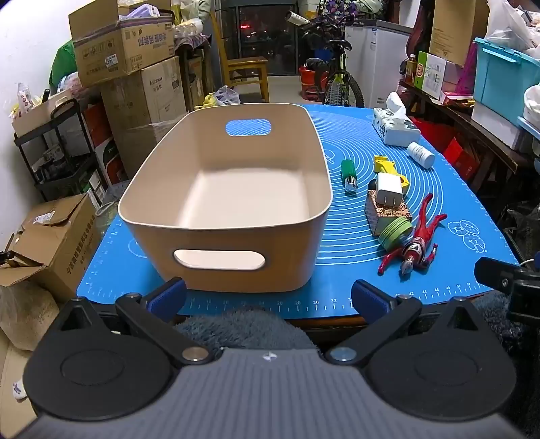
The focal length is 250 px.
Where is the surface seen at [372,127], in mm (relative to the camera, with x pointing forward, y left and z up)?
(617, -273, 254)

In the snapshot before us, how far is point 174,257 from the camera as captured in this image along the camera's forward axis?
0.22m

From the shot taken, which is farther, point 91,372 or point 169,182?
point 169,182

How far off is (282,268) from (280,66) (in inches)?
134.77

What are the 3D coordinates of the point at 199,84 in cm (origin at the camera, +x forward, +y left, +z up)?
(156.6, 52.1, 97.4)

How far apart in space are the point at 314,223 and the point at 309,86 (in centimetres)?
232.6

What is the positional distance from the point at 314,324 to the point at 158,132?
3.520 feet

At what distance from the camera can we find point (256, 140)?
440 mm

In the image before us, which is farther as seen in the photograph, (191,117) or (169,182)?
(191,117)

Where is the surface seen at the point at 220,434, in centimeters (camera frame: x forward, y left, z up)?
(3.4, 1.0, -4.0)

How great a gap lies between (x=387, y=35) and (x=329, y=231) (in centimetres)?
155.5

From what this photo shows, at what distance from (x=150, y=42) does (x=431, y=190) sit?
115.6 centimetres

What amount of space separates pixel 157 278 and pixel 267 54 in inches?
132.19

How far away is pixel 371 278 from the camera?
0.28 meters

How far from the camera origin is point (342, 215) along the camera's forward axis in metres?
0.36

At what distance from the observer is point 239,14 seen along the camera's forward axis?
2312mm

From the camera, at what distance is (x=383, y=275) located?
0.932ft

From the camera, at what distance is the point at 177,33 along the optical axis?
1.04 metres

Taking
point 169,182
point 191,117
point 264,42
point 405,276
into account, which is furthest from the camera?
point 264,42

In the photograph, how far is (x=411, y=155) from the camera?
48.2 centimetres

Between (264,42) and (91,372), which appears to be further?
(264,42)

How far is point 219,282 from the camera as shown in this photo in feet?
0.81

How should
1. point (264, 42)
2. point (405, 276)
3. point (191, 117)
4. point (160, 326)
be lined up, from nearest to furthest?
1. point (160, 326)
2. point (405, 276)
3. point (191, 117)
4. point (264, 42)
